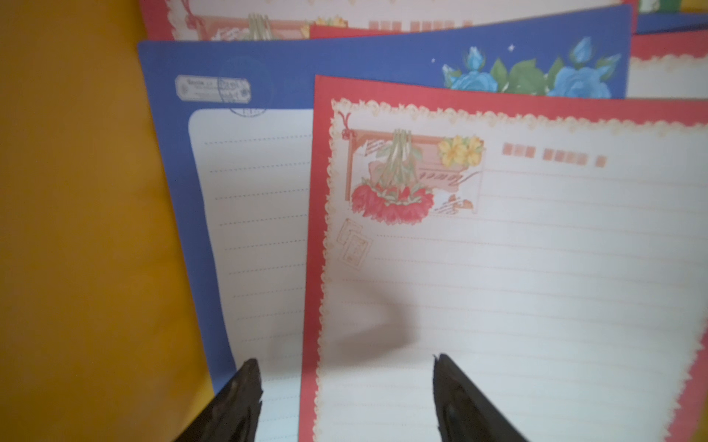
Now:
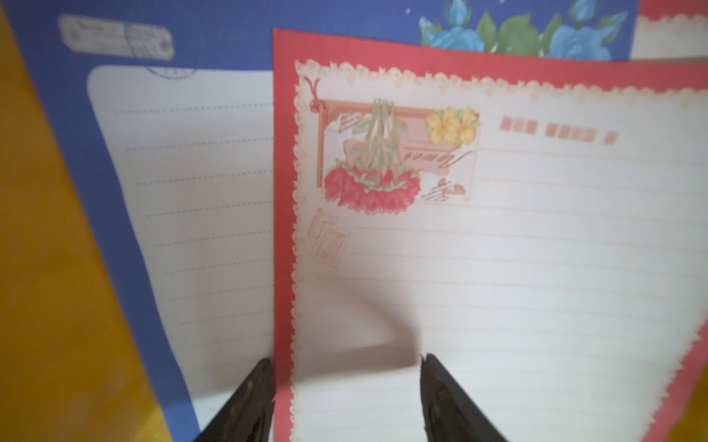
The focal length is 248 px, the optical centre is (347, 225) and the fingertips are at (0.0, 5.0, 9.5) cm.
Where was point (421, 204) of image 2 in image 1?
[434, 217]
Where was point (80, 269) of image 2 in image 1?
[168, 268]
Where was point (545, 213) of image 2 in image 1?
[547, 226]
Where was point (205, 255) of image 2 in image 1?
[261, 258]
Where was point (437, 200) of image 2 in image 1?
[448, 213]
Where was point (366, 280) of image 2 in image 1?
[385, 282]
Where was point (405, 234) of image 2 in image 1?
[420, 242]
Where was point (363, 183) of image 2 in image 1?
[384, 198]
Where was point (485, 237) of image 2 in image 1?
[492, 246]
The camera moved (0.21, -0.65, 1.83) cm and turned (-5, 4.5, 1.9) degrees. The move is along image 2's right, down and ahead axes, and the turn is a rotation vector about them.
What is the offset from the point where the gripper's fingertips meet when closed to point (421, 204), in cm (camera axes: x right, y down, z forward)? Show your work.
In image 1: (434, 217)
Lens distortion: small, but non-square pixels can throw off triangulation
Estimated depth ≈ 8.4 cm
Right of the camera = (x − centre x) × depth / focal length = (421 − 347) × 8.4 / 248 = 2.5 cm
Down from the camera = (y − centre y) × depth / focal length = (204 − 225) × 8.4 / 248 = -0.7 cm
From the fingertips = (right, down, depth) − fingertips = (2.5, -0.7, 8.4) − (0.0, 5.0, 9.5) = (2.5, -5.7, -1.1) cm
Between the fingers? no
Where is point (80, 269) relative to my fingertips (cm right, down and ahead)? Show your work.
In image 1: (168, 268)
Lens distortion: small
Corrected for the turn = (168, 268) rotated by (5, -4.5, -1.9) degrees = (140, 254)
Disparity in x = 140 − 80 = 60 px
Pixels from centre = 140 − 347 = -207 px
Depth = (focal length × move right − pixels from centre × move ahead) / disparity = (248 × 0.21 − (-207) × 1.83) / 60 = (52.08 − (-378.81)) / 60 = 430.89 / 60 = 7.2 cm
Right of the camera = (x − centre x) × depth / focal length = (80 − 347) × 7.2 / 248 = -7.8 cm
Down from the camera = (y − centre y) × depth / focal length = (269 − 225) × 7.2 / 248 = 1.3 cm
From the fingertips = (right, down, depth) − fingertips = (-7.8, 1.3, 7.2) − (0.0, 5.0, 9.5) = (-7.8, -3.7, -2.3) cm
Between the fingers? no
